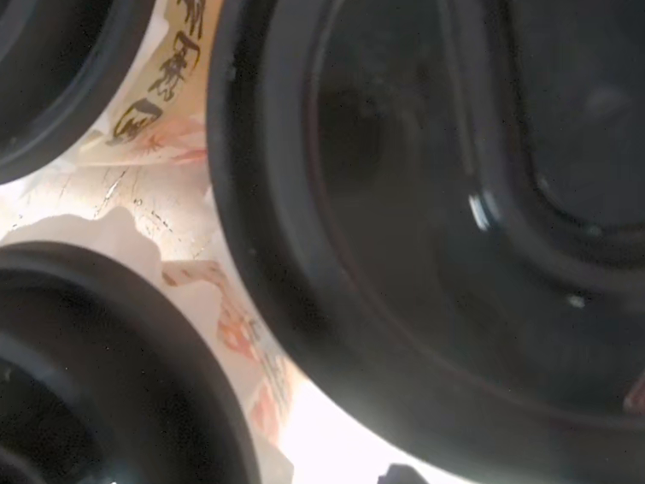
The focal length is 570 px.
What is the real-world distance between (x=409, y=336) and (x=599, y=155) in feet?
0.088

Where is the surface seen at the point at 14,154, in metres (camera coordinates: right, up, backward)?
(-0.059, 0.016, -0.100)

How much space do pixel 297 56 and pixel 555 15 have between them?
1.08 inches

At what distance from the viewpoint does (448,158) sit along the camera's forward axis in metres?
0.070

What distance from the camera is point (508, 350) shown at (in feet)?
0.238

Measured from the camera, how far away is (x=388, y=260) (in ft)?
0.234

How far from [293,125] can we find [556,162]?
2.8cm

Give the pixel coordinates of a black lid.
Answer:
(127, 399)

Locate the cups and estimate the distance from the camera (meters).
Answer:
[181, 44], 0.126 meters

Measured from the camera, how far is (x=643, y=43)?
0.069m

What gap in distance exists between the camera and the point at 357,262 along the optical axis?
71mm

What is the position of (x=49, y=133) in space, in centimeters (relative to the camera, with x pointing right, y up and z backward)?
(-5.2, 1.9, -9.9)

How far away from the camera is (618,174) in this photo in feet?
0.231

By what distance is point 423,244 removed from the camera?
71 millimetres

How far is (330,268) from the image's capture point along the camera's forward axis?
7.0 cm
